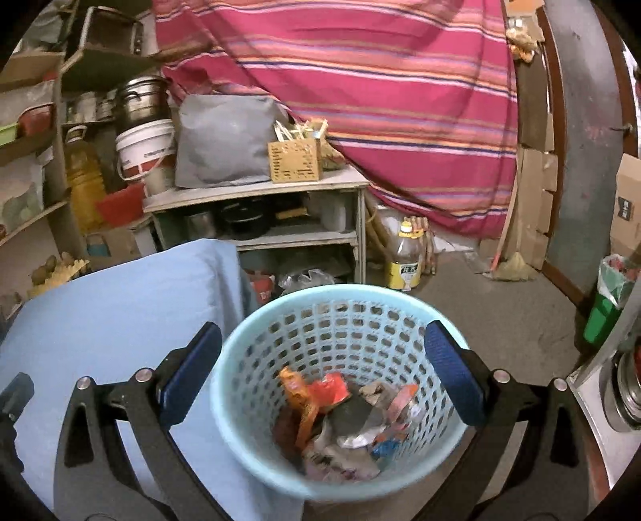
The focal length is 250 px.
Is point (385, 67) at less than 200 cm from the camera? Yes
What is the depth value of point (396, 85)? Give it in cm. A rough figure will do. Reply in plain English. Point (396, 85) sits about 87 cm away.
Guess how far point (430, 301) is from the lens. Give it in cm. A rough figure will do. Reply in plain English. I'd estimate 105 cm.
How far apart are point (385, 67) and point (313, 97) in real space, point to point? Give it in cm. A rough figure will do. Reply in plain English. They're about 36 cm apart.
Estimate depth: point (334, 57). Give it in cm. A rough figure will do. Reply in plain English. About 81 cm.
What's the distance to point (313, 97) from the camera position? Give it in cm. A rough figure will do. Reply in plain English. Roughly 89 cm from the viewpoint.
